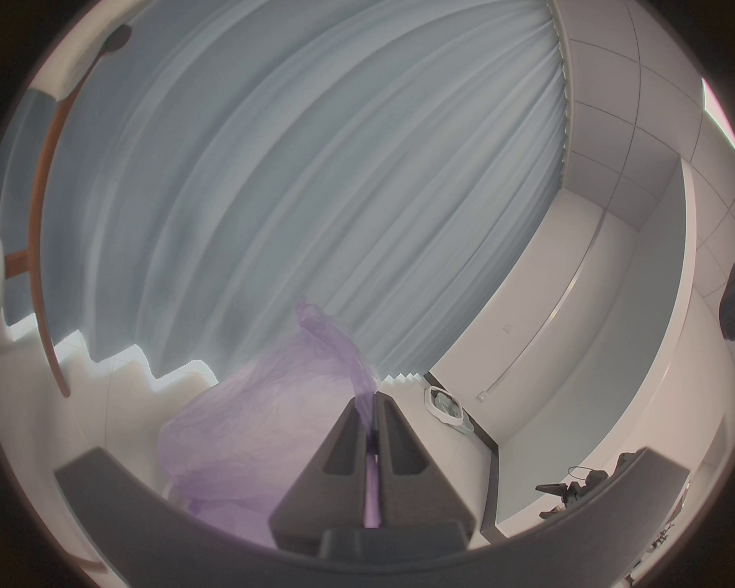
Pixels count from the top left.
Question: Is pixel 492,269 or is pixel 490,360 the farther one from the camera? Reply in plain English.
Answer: The farther one is pixel 490,360.

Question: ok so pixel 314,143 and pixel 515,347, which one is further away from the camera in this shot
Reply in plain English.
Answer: Looks like pixel 515,347.

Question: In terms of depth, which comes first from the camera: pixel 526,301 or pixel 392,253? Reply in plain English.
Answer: I'd say pixel 392,253.

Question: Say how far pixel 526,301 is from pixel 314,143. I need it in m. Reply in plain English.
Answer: Straight line: 2.14 meters.

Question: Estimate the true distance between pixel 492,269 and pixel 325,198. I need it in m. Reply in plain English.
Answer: My estimate is 1.37 meters.

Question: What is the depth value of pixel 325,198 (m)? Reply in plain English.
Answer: About 0.45 meters from the camera.

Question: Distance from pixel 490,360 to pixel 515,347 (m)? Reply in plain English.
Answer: That's roughly 0.27 meters.

